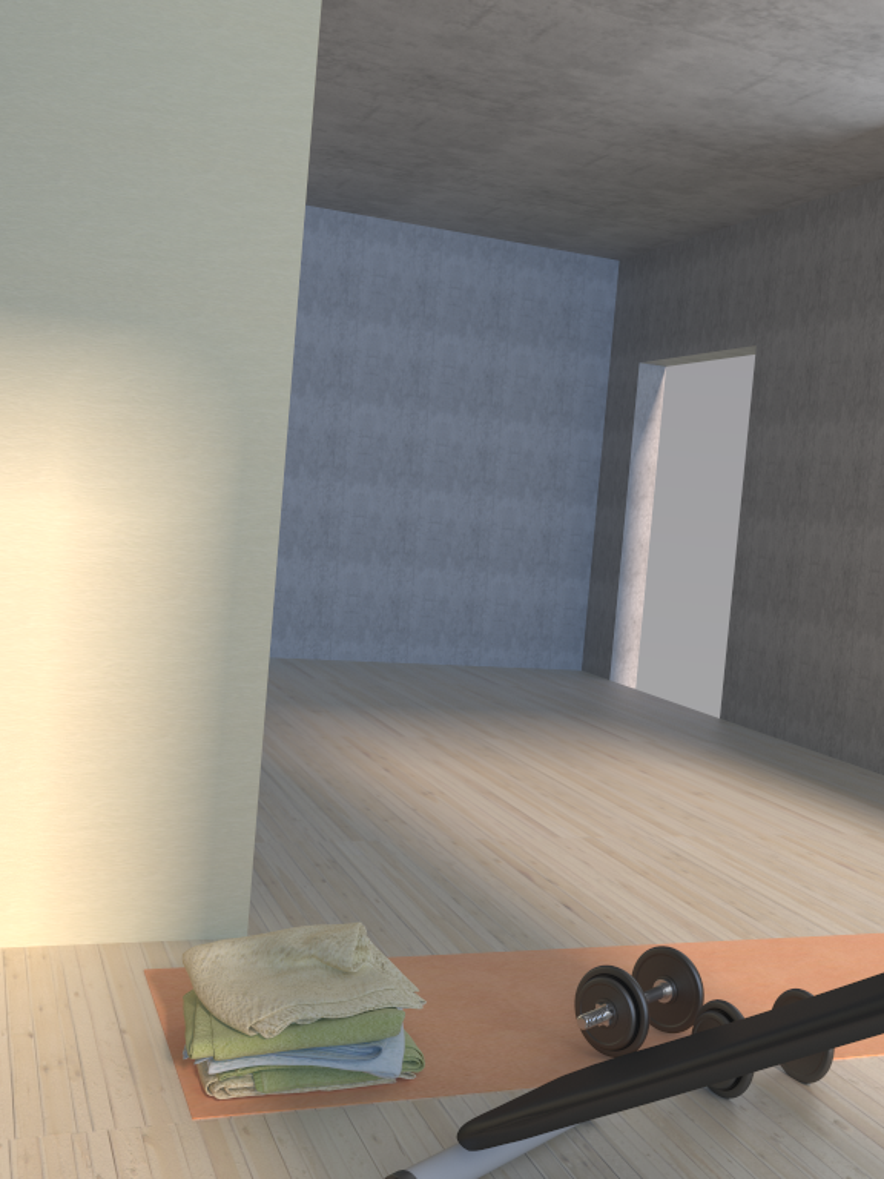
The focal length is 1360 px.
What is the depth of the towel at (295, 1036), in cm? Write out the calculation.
Endpoints: (183, 1011), (402, 1029)
Actual size ≈ 40.1 cm
Size in the image = sqrt((402 - 183)^2 + (1029 - 1011)^2) = 220 px
Depth = focal length * actual size / size in the image = 1360 * 40.1 / 220 = 247.9 cm
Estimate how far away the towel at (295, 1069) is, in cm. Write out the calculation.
Endpoints: (185, 1044), (423, 1064)
Actual size ≈ 44.4 cm
Size in the image = sqrt((423 - 185)^2 + (1064 - 1044)^2) = 239 px
Depth = focal length * actual size / size in the image = 1360 * 44.4 / 239 = 252.7 cm
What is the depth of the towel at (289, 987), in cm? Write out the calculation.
Endpoints: (199, 998), (389, 959)
Actual size ≈ 35.9 cm
Size in the image = sqrt((389 - 199)^2 + (998 - 959)^2) = 194 px
Depth = focal length * actual size / size in the image = 1360 * 35.9 / 194 = 251.7 cm
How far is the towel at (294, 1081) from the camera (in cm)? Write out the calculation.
Endpoints: (198, 1081), (388, 1084)
Actual size ≈ 35.2 cm
Size in the image = sqrt((388 - 198)^2 + (1084 - 1081)^2) = 190 px
Depth = focal length * actual size / size in the image = 1360 * 35.2 / 190 = 252.0 cm
